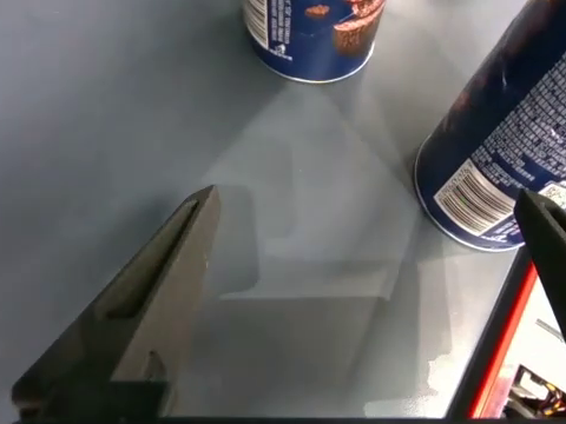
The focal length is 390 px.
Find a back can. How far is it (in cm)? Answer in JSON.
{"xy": [313, 34], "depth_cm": 16.5}
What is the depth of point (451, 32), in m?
0.219
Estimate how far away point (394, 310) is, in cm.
16.1
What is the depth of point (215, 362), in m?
0.146
